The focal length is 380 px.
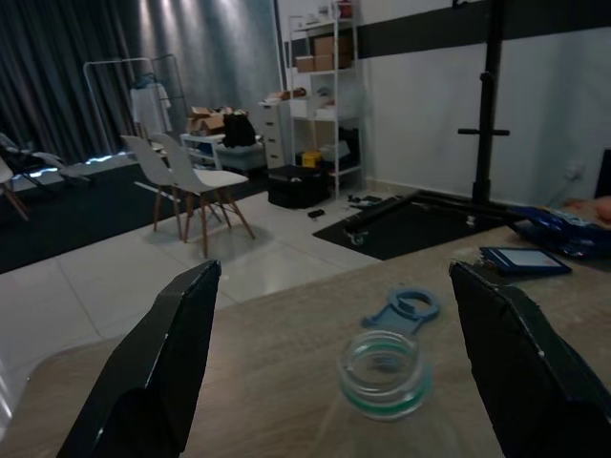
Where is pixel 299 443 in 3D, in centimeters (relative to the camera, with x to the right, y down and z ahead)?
(-0.8, 17.9, 32.6)

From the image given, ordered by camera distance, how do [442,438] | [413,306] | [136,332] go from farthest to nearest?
1. [413,306]
2. [442,438]
3. [136,332]

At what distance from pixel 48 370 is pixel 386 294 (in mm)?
423

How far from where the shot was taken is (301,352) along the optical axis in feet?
1.398

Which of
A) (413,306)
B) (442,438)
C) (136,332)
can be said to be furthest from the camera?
(413,306)

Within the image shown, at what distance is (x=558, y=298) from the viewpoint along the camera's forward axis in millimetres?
475

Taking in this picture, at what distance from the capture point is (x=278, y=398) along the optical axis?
14.60 inches

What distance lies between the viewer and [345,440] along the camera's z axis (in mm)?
325

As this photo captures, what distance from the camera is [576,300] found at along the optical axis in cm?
46.8

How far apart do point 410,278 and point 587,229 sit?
0.264m

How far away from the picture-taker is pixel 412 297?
0.499 m

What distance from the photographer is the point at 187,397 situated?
0.257 ft

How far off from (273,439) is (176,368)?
30.1cm

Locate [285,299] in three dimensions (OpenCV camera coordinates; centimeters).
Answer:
(-3.1, 9.0, 52.5)

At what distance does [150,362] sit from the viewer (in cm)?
6.7

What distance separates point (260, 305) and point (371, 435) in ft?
0.772

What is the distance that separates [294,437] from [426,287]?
10.83 inches

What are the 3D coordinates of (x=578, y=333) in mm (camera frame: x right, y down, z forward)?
(290, 108, 413)

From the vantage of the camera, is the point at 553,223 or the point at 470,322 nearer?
the point at 470,322

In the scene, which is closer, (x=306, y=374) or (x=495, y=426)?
(x=495, y=426)

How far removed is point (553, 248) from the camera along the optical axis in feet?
1.913

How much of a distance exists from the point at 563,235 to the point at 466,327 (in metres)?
0.573

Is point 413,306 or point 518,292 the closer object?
point 518,292
